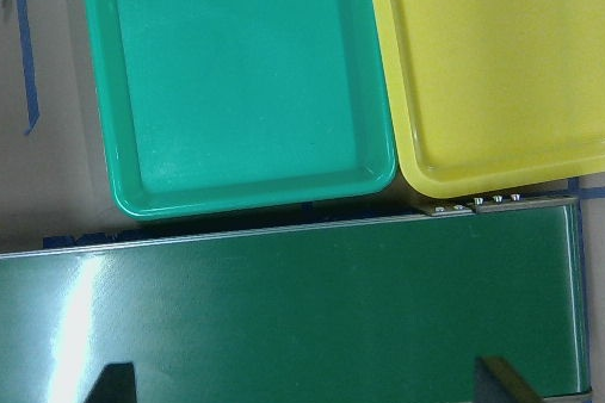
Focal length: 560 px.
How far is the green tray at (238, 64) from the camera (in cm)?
48.5
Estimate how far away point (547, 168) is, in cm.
46.5
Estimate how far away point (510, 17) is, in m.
0.485
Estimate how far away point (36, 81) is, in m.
0.512
